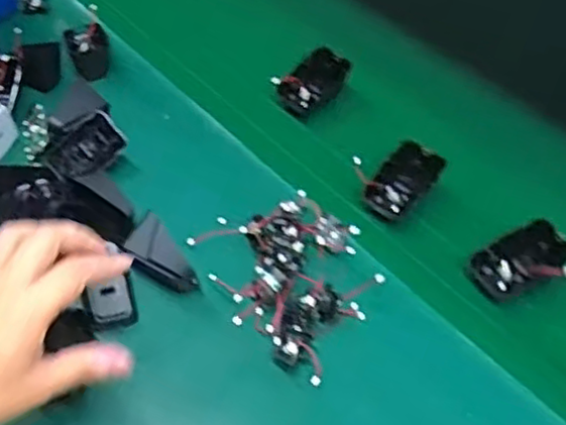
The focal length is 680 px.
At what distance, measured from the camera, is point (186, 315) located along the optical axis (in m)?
0.54

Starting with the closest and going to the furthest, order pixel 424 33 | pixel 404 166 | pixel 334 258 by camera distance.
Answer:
pixel 334 258 < pixel 404 166 < pixel 424 33

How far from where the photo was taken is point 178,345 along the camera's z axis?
0.53m

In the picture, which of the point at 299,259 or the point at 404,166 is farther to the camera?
the point at 404,166

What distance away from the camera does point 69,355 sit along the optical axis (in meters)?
0.41

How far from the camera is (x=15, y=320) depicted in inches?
15.17

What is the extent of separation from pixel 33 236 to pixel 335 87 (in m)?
0.37

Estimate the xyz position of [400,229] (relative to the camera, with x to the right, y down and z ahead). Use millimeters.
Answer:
(95, 16, 633)

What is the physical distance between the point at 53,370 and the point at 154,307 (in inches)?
5.51

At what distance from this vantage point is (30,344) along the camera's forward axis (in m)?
0.39

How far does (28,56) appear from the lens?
2.171 feet

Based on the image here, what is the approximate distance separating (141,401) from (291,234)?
0.602ft

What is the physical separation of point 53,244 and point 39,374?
0.08m

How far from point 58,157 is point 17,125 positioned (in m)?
0.06

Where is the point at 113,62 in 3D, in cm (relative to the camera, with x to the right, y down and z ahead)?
(-17.7, -15.7, 69.5)

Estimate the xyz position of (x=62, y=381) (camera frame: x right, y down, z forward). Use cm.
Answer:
(-14.0, 10.8, 41.1)

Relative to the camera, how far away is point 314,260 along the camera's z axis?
22.43 inches

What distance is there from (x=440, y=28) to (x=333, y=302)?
349mm

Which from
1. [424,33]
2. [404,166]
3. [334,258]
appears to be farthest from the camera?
[424,33]

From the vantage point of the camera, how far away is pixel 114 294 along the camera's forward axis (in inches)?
20.69

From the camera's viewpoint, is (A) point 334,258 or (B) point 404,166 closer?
(A) point 334,258

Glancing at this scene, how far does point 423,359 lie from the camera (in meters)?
0.56
